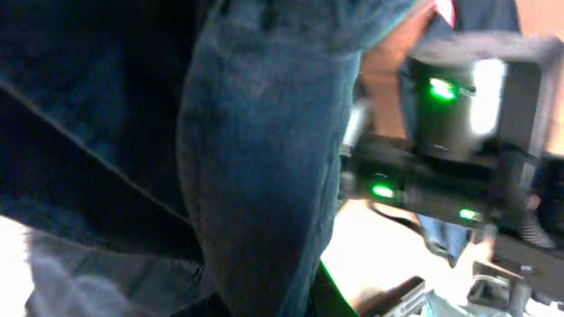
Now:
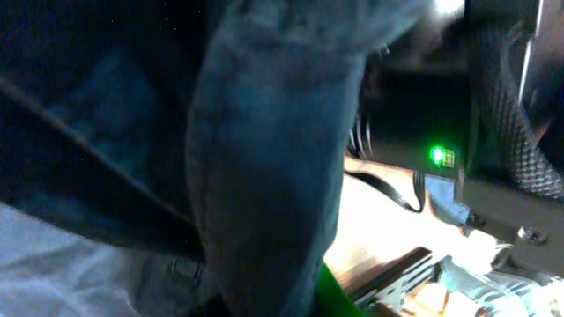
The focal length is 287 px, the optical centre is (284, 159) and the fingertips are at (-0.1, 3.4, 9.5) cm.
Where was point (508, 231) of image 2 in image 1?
[517, 266]
